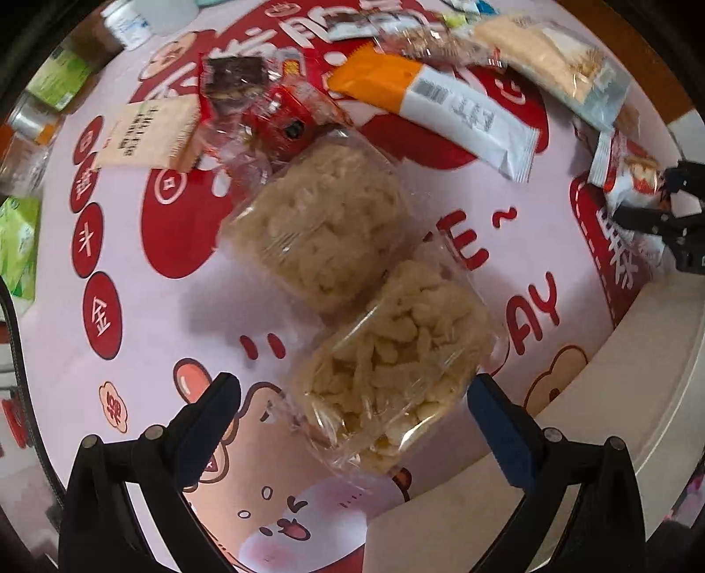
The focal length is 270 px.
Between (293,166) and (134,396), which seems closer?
(293,166)

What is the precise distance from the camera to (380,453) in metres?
0.099

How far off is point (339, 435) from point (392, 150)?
5.53 inches

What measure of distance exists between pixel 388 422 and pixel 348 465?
2.9 cm

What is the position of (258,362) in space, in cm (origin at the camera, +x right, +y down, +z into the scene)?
(-4.6, 3.2, 12.8)

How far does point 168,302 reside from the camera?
5.10 inches

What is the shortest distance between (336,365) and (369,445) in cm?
3.7

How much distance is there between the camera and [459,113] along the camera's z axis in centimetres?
11.2

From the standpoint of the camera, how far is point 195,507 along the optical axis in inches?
4.96

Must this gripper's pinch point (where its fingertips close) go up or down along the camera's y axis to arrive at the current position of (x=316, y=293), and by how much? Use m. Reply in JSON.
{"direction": "up", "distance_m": 0.037}

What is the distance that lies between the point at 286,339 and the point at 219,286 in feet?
0.149

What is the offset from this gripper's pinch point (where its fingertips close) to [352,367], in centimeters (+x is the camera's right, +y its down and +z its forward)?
(0.1, -0.9, -3.1)

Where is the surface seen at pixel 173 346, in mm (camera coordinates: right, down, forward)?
(-100, 27, 129)

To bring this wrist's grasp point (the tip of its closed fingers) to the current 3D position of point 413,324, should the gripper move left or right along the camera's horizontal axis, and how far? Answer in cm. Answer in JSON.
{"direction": "right", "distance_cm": 2.4}

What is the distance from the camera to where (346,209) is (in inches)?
4.09

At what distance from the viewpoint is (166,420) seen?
12.8 cm

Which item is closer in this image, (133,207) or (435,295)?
(435,295)

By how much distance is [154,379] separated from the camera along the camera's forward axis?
12.8 centimetres

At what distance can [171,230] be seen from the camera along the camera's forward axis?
0.428 feet

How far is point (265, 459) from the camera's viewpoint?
127mm

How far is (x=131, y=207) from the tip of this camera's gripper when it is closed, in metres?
0.176

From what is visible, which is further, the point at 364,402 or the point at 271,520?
the point at 271,520

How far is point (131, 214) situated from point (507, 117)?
244mm

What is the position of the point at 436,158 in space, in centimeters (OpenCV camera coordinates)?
(4.7, -7.7, 13.0)

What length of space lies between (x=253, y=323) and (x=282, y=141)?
0.089 meters
